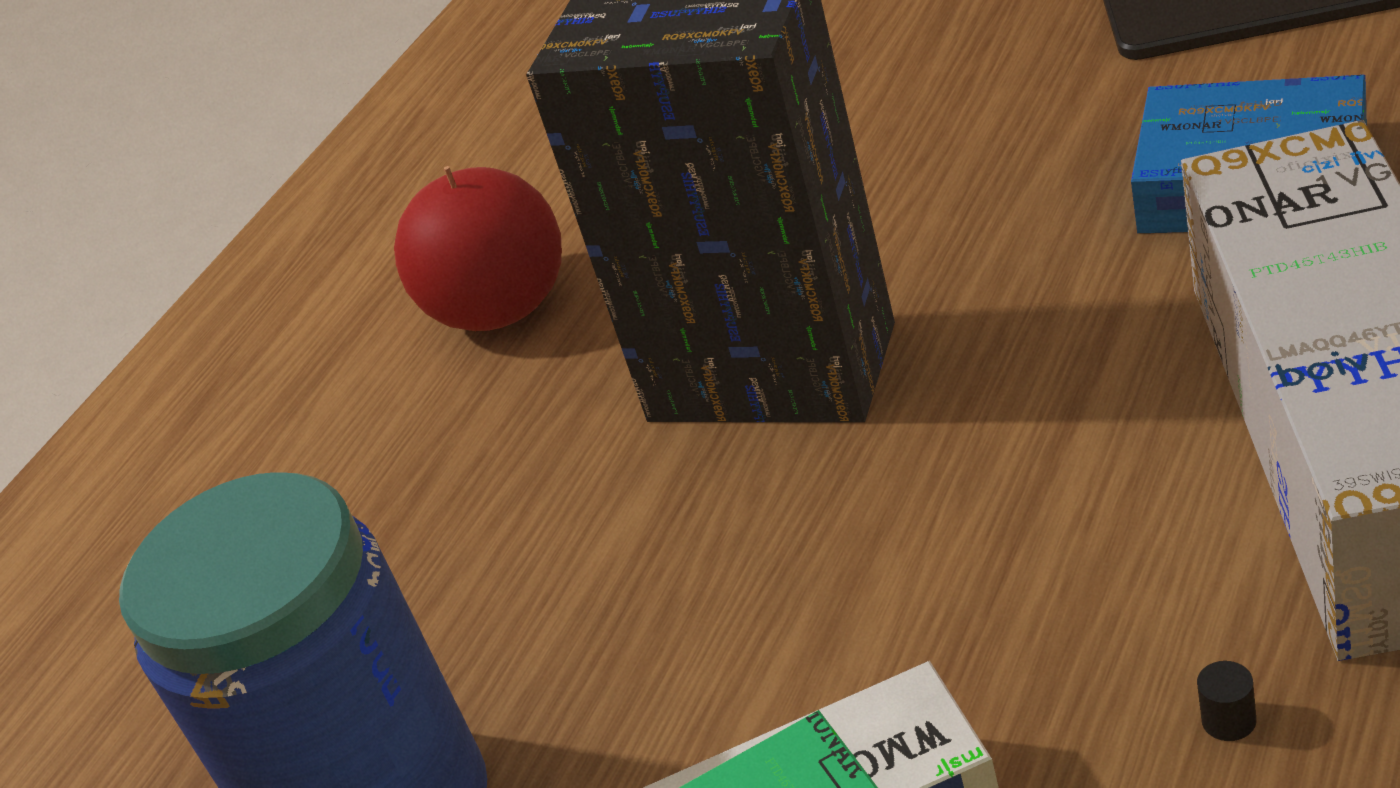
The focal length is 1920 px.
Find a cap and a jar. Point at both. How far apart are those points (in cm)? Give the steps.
Cap: at (1227, 700), depth ≈ 59.2 cm
Jar: at (291, 645), depth ≈ 56.3 cm
Difference in the image plane ≈ 28.4 cm
Depth difference = 59.2 - 56.3 = 2.9 cm
Straight-line distance = sqrt(difference in the image plane^2 + depth difference^2) = sqrt(28.4^2 + 2.9^2) = 28.5 cm
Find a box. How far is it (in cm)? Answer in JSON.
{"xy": [1314, 352], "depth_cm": 63.1}
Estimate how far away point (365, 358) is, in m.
0.88
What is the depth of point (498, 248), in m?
0.82
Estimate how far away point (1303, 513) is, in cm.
62.2
